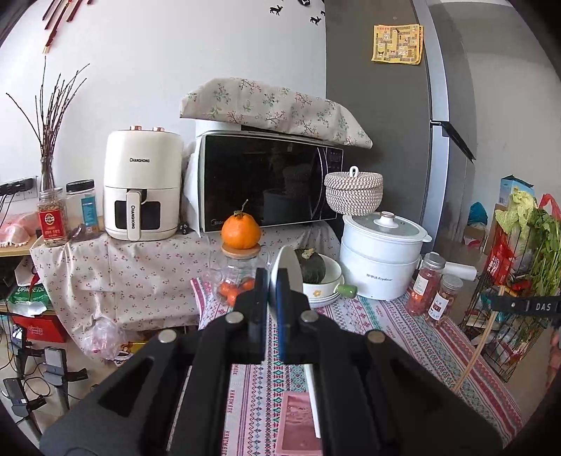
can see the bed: Nope
cream air fryer in view: Yep
the microwave range from camera: 22.3 in
the orange located at column 241, row 232 distance to camera: 16.1 in
